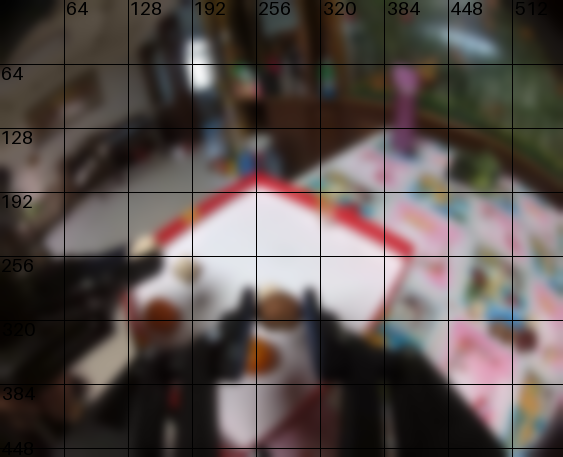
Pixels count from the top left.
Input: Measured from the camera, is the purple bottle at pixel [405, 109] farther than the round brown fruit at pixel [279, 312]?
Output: Yes.
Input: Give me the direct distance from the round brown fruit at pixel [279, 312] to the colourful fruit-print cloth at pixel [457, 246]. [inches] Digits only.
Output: 10.8
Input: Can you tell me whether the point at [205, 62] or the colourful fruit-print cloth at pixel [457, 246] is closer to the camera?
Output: colourful fruit-print cloth at pixel [457, 246]
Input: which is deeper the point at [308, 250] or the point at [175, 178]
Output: point at [175, 178]
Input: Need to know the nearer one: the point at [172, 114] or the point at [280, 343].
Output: point at [280, 343]
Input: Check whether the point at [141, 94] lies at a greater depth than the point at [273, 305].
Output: Yes.
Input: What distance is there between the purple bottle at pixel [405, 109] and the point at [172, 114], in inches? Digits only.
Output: 149.5
